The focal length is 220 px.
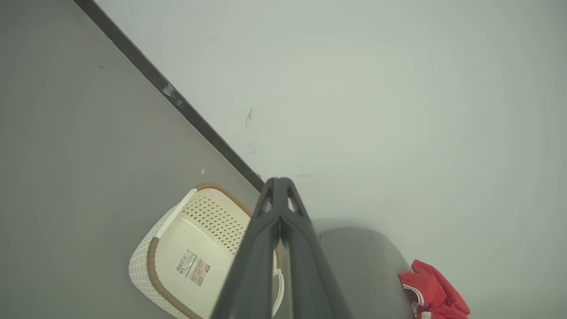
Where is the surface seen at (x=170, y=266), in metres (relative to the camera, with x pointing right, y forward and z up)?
(-0.240, 0.456, -0.238)

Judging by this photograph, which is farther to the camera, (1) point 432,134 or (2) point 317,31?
(1) point 432,134

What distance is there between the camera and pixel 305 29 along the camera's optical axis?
1.536 feet

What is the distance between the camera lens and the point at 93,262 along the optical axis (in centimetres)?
35.8

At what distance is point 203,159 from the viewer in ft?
2.138

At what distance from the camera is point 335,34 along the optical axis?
463mm

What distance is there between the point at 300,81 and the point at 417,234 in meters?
0.692

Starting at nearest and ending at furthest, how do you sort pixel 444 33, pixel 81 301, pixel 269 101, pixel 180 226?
pixel 81 301
pixel 444 33
pixel 180 226
pixel 269 101

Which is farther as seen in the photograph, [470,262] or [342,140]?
[470,262]

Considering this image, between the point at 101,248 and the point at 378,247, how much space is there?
687 millimetres

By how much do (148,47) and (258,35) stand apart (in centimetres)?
30.3

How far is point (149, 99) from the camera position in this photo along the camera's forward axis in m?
0.582

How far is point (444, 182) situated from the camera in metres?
0.629

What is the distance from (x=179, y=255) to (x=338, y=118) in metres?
0.504

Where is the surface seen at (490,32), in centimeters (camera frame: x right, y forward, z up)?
(40.0, 39.9, 23.6)

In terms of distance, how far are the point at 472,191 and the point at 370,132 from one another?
0.368 m

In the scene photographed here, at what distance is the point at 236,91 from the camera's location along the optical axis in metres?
0.589

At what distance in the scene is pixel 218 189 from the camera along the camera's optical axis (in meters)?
0.473

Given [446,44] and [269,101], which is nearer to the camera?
[446,44]

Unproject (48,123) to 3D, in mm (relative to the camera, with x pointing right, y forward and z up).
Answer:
(-438, 383, 58)

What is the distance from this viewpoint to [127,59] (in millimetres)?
572

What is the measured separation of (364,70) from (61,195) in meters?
0.640

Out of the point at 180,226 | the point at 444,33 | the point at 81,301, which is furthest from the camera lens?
the point at 180,226
